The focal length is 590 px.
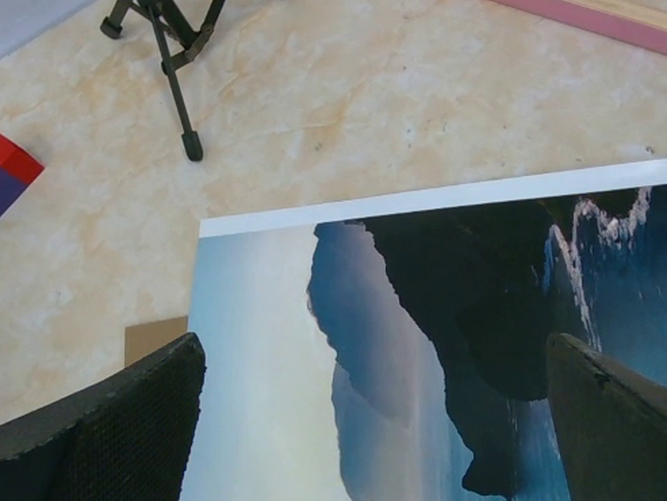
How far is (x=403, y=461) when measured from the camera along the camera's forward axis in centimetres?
33.1

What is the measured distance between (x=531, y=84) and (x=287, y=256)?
0.207 m

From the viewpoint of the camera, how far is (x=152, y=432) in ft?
0.375

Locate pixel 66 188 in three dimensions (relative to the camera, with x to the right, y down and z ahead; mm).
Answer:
(-210, -48, 479)

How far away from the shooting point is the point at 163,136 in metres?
0.473

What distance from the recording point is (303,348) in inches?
14.69

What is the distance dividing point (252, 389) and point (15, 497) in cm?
30.7

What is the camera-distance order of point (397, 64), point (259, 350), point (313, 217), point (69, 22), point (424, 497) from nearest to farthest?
point (424, 497), point (259, 350), point (313, 217), point (397, 64), point (69, 22)

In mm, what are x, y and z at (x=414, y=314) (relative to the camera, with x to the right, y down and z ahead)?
(51, 40, 362)

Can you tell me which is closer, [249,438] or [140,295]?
[249,438]

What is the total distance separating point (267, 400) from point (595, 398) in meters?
0.281

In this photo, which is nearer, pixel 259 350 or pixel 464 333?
pixel 464 333

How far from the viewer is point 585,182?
0.365 m

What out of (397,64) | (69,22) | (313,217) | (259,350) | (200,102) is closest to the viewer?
(259,350)

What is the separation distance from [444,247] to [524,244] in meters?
0.050

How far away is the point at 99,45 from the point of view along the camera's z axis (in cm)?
53.0

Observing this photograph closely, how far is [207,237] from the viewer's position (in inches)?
16.79

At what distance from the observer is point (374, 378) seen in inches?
13.92

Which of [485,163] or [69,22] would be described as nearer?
[485,163]

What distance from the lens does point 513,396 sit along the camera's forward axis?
0.328m

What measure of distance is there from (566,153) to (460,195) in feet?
0.245

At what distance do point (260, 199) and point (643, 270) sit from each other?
10.16 inches

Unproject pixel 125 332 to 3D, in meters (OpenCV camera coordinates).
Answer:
(-0.145, 0.057, 0.416)
